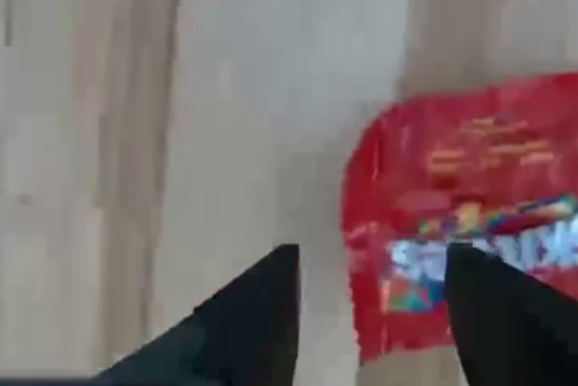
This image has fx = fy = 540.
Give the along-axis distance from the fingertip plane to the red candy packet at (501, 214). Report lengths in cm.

3.7 centimetres

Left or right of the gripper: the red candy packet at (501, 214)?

Right

